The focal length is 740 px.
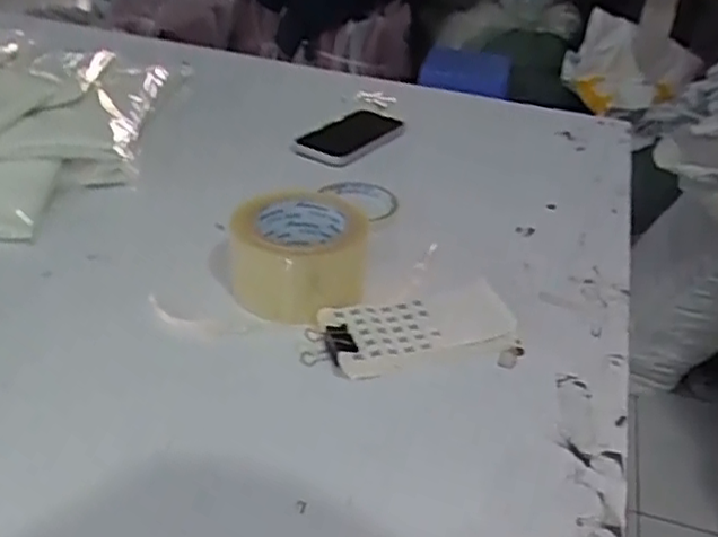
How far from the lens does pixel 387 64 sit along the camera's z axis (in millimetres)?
2098

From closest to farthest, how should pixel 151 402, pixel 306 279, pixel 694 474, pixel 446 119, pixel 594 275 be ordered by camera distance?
pixel 151 402, pixel 306 279, pixel 594 275, pixel 446 119, pixel 694 474

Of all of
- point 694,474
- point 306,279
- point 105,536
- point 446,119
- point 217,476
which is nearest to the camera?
point 105,536

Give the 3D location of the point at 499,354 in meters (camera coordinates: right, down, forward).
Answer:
(0.107, 0.066, 0.563)

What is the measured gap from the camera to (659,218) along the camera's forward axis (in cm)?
156.4

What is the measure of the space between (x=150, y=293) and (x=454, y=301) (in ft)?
0.80

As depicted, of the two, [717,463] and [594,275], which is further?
[717,463]

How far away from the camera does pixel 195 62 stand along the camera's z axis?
1015 mm

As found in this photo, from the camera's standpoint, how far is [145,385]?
51.1cm

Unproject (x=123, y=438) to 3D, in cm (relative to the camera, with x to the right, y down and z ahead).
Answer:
(-15.0, 10.8, 46.8)

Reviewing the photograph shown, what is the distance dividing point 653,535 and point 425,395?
3.701 feet

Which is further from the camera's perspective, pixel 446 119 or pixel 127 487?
pixel 446 119

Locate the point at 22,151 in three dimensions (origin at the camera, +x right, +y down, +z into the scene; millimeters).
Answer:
(-318, -110, 696)

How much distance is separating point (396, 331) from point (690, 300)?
1.18 metres

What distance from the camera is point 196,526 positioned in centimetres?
41.6

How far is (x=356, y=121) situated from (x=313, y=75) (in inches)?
4.90

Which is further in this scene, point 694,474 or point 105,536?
point 694,474

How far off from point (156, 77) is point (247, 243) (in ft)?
1.31

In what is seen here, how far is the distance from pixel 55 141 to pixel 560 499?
0.55m

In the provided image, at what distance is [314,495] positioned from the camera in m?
0.45

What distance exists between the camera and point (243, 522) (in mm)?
423

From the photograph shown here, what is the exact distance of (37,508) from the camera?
0.42 metres

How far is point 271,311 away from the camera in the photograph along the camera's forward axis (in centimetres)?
59.2
